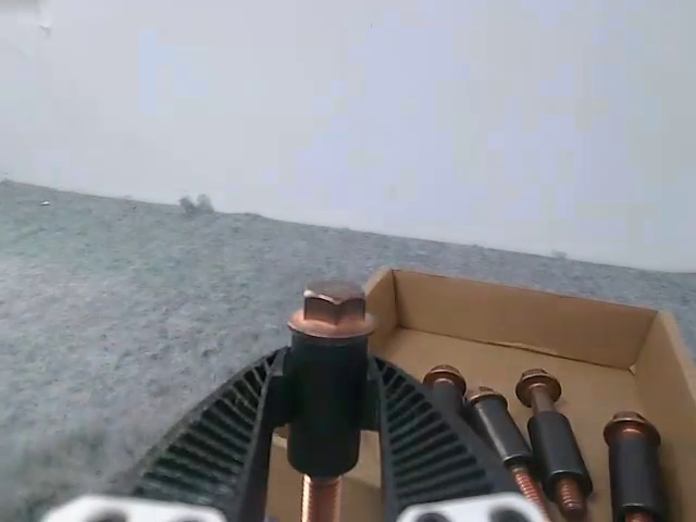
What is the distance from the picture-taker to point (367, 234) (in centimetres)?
44.3

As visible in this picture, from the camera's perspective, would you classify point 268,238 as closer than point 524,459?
No

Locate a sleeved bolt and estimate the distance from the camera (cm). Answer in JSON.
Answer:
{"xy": [324, 408], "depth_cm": 11.1}

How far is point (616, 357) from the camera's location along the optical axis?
9.99 inches

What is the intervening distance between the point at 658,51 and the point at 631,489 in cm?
29.0

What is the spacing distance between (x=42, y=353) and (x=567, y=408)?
0.29m

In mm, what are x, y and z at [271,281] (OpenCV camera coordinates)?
(-53, 18, 364)

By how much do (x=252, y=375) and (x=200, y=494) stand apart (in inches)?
1.31

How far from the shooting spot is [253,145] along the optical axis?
1.541 ft

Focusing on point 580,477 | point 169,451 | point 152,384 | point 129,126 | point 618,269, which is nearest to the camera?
point 169,451

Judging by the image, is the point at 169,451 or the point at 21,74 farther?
the point at 21,74

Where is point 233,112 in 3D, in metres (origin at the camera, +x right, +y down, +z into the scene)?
(-0.104, -0.135, 0.464)

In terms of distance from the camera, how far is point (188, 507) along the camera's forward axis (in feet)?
0.24

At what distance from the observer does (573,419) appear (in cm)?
22.7

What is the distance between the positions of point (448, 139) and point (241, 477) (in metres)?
0.36

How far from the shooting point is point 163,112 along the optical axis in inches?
19.32

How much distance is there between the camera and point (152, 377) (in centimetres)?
26.7

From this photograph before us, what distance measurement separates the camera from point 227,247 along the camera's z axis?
1.385 feet
